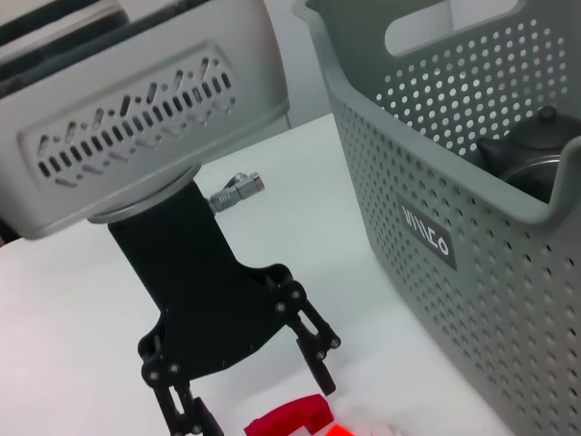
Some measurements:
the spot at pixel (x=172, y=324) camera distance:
27 centimeters
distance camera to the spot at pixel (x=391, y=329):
38 centimeters
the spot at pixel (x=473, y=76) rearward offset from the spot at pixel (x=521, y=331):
21 centimeters
